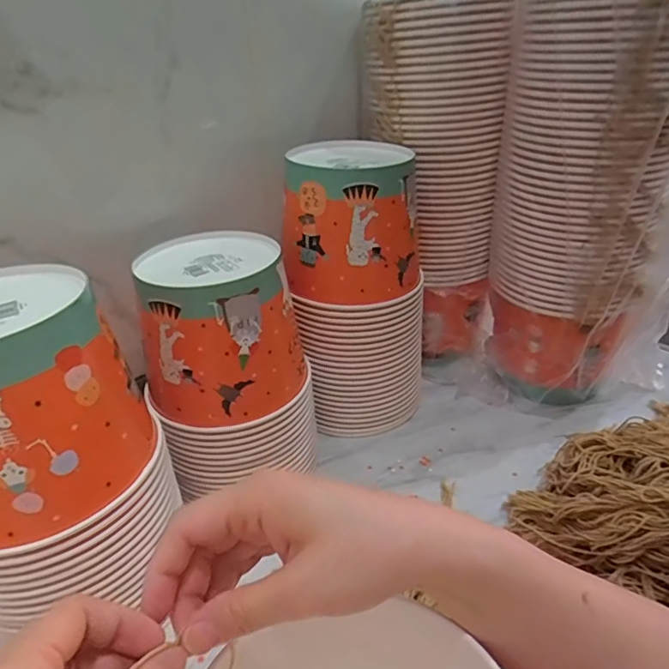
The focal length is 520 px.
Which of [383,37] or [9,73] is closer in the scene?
[9,73]

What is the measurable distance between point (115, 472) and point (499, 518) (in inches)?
13.83

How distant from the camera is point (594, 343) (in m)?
0.580

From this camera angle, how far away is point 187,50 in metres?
0.497

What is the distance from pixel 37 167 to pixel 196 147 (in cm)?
15.6

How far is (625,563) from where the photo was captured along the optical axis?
415 mm

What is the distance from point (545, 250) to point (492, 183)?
10.2 centimetres

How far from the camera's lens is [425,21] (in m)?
0.521

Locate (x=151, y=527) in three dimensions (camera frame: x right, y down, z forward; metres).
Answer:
(-0.134, 0.141, 0.383)

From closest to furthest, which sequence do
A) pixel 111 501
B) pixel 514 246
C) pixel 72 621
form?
1. pixel 72 621
2. pixel 111 501
3. pixel 514 246

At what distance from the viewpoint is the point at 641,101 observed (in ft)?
1.488

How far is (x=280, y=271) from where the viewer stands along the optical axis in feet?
1.537

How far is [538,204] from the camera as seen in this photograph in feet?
1.777

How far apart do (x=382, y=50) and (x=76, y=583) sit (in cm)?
55.5

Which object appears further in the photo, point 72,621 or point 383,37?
point 383,37

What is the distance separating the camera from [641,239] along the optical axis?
1.702ft

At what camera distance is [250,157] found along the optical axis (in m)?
0.599

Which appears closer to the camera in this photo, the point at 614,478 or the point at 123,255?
the point at 614,478

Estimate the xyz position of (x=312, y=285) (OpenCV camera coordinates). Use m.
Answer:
(-0.022, -0.050, 0.531)

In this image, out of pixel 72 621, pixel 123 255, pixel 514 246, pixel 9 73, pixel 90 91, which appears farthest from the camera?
pixel 514 246

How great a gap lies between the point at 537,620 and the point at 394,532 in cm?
9.1

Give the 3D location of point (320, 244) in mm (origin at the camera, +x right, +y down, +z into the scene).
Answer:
(-14, -88, 509)

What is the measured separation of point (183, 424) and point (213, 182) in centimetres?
26.4
